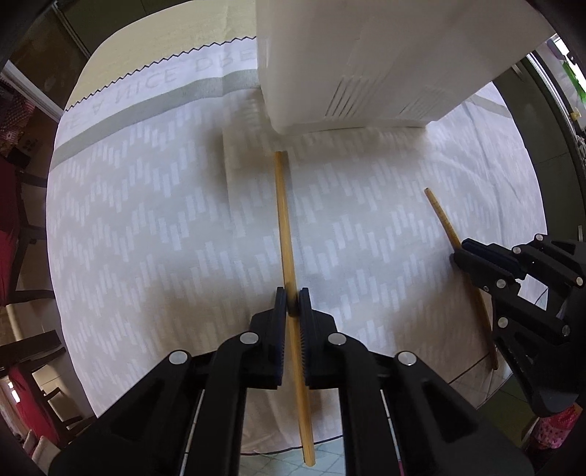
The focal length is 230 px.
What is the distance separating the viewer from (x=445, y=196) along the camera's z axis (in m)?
0.146

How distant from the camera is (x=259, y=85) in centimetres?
13.6

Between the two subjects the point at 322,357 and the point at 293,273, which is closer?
the point at 322,357

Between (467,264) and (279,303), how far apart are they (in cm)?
13.7

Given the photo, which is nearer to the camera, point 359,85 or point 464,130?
point 359,85

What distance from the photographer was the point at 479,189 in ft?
0.498

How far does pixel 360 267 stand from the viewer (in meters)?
0.134

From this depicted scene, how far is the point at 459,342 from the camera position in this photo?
14.0 cm

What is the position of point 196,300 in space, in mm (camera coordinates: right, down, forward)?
(-56, 36, 123)

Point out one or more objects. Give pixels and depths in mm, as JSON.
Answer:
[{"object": "plain chopstick", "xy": [284, 220], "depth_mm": 131}, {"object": "white slotted utensil holder", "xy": [348, 62], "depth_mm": 69}]

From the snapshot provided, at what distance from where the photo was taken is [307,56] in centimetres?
6.4

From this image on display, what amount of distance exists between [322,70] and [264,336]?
11.2 cm

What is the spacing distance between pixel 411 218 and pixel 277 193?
0.306ft

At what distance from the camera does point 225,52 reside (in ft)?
0.449

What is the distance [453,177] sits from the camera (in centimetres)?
14.8

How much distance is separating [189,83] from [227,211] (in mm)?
114

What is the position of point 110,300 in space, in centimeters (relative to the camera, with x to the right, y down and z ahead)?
(-12.6, 4.2, 11.6)

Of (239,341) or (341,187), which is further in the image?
(341,187)
